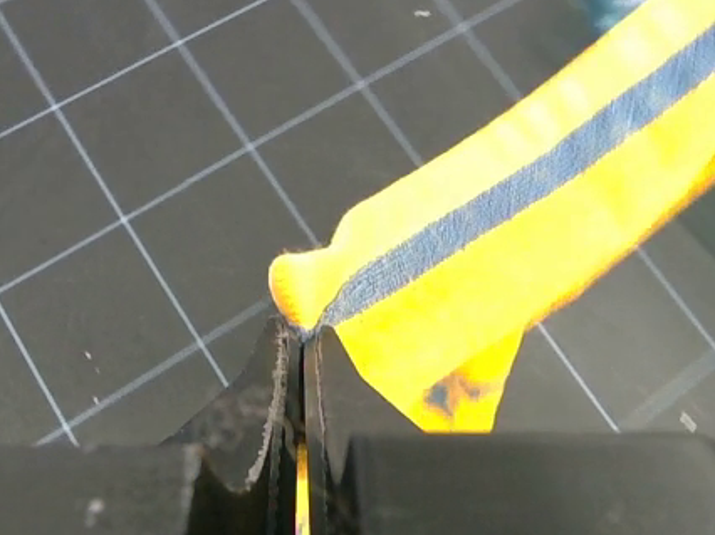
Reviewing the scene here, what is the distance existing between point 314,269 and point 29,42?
1.523 ft

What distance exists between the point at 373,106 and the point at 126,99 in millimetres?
192

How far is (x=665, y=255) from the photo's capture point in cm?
52.2

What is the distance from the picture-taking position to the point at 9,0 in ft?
1.663

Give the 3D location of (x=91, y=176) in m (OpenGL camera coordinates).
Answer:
(-0.198, 0.067, -0.477)

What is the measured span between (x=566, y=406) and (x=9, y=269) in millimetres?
408

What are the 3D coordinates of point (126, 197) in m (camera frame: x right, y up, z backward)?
(-0.171, 0.052, -0.476)

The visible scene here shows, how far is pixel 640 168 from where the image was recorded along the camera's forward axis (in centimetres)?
17.4

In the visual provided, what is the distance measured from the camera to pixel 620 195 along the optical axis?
175 mm

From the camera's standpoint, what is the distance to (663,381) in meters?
0.495

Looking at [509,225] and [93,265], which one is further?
[93,265]

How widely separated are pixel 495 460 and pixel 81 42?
55.5 centimetres

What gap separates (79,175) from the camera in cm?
47.6

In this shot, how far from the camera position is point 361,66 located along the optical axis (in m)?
0.532

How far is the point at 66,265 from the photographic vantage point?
45.7 cm

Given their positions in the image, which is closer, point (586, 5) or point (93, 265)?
point (93, 265)

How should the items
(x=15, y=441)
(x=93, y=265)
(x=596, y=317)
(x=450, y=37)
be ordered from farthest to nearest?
(x=450, y=37) > (x=596, y=317) > (x=93, y=265) > (x=15, y=441)

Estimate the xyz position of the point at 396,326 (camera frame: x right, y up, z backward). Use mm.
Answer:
(9, -14, -163)

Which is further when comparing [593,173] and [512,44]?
[512,44]

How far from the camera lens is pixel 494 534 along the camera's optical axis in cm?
3.2

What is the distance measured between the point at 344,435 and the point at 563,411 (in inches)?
16.85

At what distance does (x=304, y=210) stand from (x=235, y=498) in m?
0.452

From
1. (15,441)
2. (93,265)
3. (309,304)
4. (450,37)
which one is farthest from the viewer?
(450,37)
